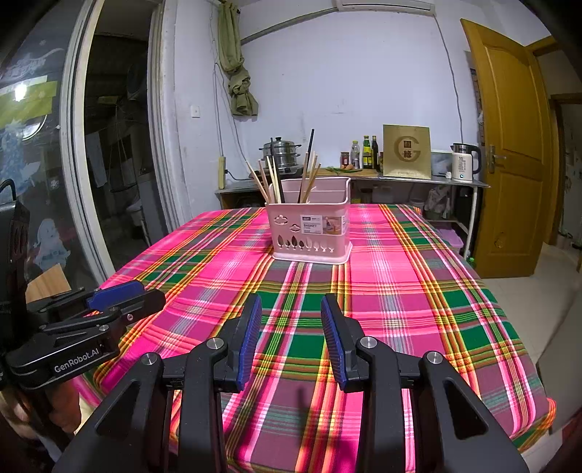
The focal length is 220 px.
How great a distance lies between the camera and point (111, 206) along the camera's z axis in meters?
2.337

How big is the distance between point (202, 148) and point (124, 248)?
2081 mm

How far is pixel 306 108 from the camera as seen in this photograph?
59.88 inches

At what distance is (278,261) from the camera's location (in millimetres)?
420

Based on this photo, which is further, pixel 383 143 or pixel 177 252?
pixel 383 143

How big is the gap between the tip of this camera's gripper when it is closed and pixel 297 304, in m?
0.178

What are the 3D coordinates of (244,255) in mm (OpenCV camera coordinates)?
(-93, 24, 454)

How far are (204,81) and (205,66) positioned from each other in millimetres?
133

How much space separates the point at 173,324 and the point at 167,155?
48.12 inches

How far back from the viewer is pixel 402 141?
3.415 ft

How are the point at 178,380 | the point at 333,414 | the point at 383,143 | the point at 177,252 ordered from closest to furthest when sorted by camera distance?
the point at 178,380 → the point at 333,414 → the point at 177,252 → the point at 383,143

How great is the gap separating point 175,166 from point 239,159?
2.067 feet

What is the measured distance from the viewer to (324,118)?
151.6 cm

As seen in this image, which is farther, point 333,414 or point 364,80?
point 364,80

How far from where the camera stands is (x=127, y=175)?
240.8cm

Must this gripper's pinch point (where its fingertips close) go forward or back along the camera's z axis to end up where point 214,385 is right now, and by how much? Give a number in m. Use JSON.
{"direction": "back", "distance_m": 0.069}

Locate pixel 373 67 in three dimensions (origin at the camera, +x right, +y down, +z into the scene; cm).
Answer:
(63.2, -134.3, 121.3)

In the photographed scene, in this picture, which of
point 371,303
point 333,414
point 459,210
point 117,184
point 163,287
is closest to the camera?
point 333,414

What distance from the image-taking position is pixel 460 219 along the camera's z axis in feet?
4.158

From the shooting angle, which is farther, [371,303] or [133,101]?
[133,101]

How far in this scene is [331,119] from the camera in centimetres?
150.7

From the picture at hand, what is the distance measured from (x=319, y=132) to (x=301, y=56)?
0.708m

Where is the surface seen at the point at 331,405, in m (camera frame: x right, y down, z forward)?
(0.037, 0.143, 0.159)

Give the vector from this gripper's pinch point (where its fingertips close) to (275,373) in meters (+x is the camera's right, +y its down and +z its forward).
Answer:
(-0.016, 0.094, 0.071)

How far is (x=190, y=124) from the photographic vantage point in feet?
3.867

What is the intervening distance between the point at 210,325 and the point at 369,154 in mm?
1593

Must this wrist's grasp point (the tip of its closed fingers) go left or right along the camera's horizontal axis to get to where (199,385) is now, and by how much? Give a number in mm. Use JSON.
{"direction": "left", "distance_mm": 29}
